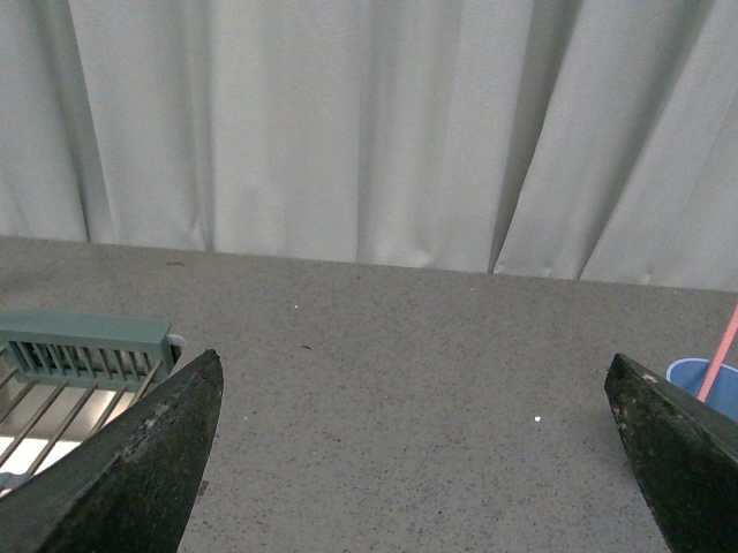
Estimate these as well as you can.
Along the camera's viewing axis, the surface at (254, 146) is 58 centimetres out.
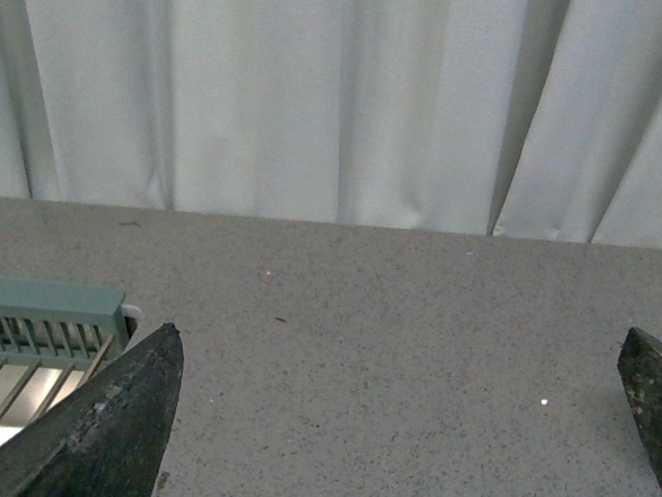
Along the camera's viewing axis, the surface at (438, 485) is 37 centimetres out.
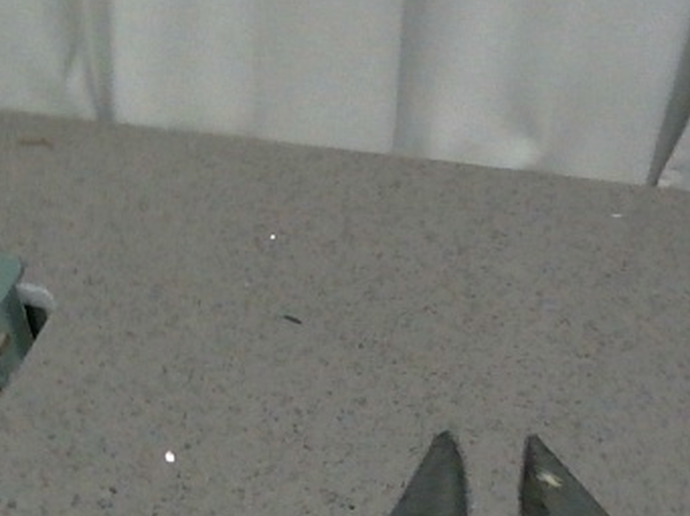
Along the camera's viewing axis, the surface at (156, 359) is 43 centimetres out.
